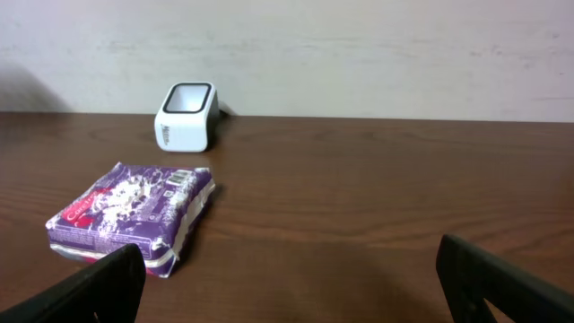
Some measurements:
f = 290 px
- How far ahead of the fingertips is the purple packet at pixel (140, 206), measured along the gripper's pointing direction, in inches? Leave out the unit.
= 6.5
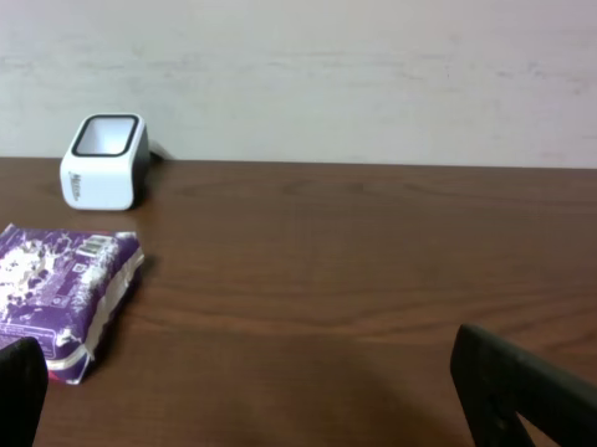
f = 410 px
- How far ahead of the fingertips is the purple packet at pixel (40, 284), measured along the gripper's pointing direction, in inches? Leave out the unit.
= 6.6
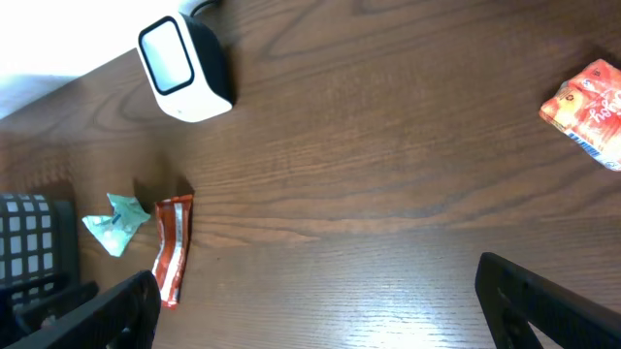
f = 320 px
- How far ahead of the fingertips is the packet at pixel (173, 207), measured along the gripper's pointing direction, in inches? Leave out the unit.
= 13.5
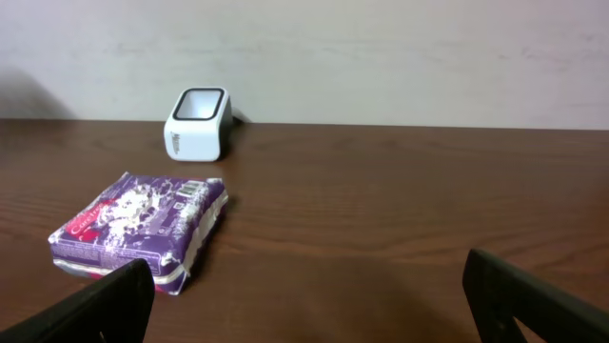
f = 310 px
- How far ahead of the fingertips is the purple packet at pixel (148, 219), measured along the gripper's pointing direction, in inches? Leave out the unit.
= 6.5
